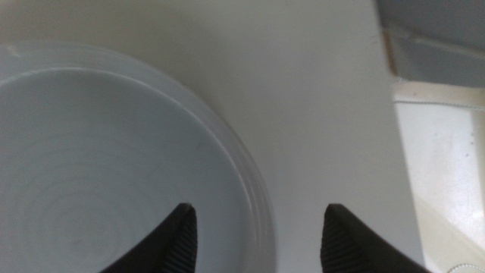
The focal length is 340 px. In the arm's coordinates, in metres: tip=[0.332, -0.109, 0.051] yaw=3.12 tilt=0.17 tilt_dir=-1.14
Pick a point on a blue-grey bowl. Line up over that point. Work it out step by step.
Blue-grey bowl: at (90, 174)
Going straight down, the gripper lands at: (264, 175)
Gap right in the image ≈ -0.084 m
Gap up in the image ≈ 0.002 m
Image right, in the arm's axes = (cos(yaw), sin(yaw)) = (cos(3.12), sin(3.12)) = (-1.000, 0.022)
Image up, in the arm's axes = (-sin(yaw), cos(yaw)) = (-0.022, -1.000)
Move = gap right × image right + gap up × image up = -0.084 × (-1.000, 0.022) + 0.002 × (-0.022, -1.000) = (0.084, -0.004) m
Target = tip + move = (0.332, -0.109) + (0.084, -0.004) = (0.416, -0.113) m
Distance to move = √(0.084² + (-0.004)²) = 0.084 m
Already lined up (within 0.02 m)? 0.084 ≥ 0.02, so no
